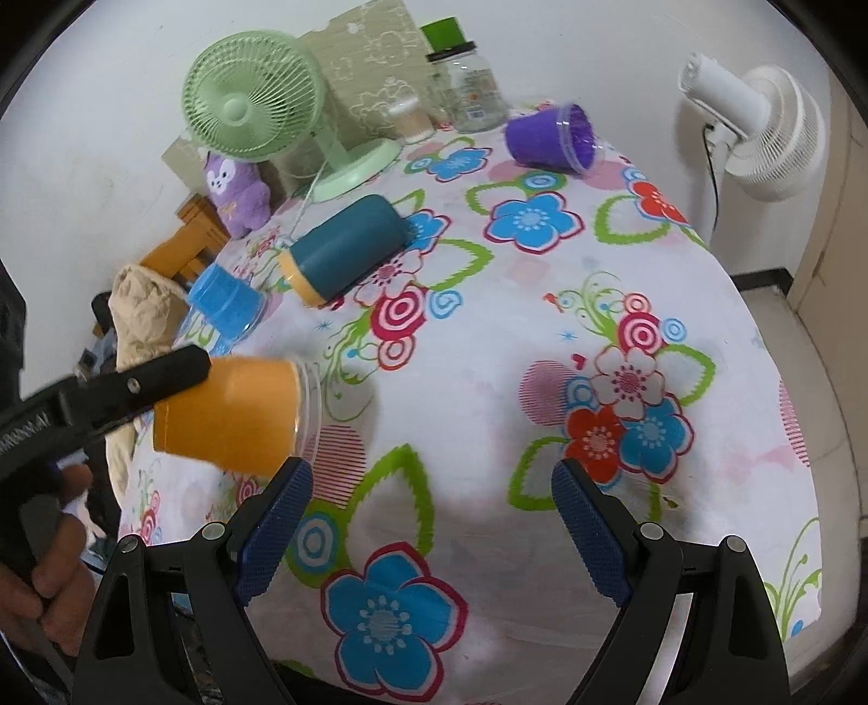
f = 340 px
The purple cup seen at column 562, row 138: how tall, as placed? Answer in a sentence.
It stands 6.3cm high.
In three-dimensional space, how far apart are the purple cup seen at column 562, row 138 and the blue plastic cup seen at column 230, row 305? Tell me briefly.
~35.9cm
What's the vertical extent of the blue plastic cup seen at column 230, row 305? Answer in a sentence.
It stands 7.7cm high.
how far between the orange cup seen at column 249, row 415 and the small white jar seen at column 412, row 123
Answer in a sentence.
That's roughly 51.8cm.
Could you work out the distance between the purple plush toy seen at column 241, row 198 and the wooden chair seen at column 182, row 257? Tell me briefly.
Roughly 33.1cm in a straight line.
